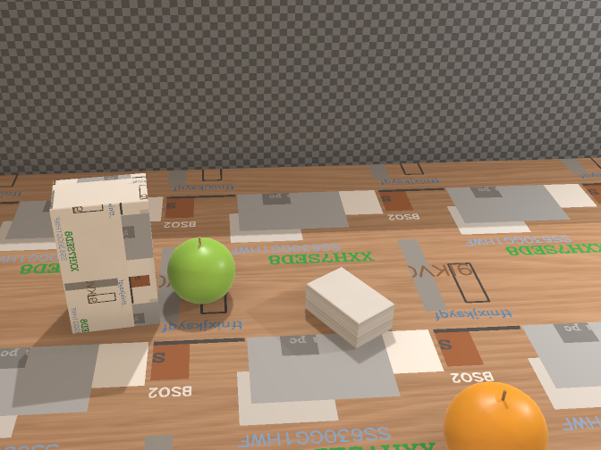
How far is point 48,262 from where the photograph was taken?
856 millimetres

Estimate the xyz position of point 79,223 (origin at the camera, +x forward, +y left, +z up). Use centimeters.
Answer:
(68.1, 21.2, 0.1)

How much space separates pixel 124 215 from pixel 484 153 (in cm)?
62.8

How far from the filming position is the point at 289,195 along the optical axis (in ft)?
3.289

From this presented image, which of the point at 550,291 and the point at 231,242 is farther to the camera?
the point at 231,242

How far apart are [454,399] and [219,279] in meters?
0.279

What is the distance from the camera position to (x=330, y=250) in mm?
895

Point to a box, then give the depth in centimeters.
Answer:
(105,251), 70.4 centimeters

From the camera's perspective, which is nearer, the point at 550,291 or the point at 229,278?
the point at 229,278

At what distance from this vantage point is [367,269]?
864 mm

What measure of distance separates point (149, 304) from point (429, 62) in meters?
0.536

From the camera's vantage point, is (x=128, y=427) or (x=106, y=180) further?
(x=106, y=180)

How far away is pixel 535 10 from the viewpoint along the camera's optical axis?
99.9cm

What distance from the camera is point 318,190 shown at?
3.337 feet

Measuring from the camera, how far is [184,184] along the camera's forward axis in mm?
1022

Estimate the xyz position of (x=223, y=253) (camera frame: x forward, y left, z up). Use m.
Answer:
(0.777, 0.084, -0.030)

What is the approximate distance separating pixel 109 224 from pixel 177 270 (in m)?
0.104

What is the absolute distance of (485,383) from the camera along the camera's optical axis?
61.4 cm
